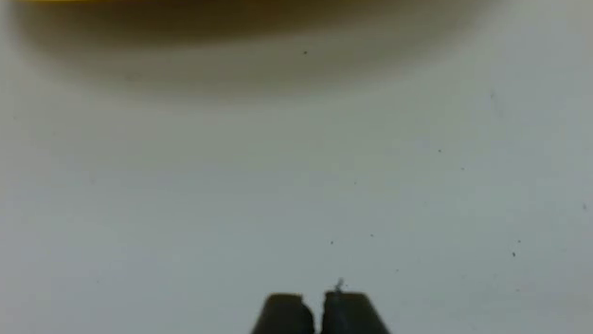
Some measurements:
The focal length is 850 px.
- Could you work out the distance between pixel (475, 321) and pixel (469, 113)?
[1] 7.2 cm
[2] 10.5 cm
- [2]
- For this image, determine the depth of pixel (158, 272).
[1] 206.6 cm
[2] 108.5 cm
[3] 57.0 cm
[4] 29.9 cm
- [4]
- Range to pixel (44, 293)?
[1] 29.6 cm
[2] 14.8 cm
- [1]
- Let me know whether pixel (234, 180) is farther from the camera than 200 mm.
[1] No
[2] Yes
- [2]
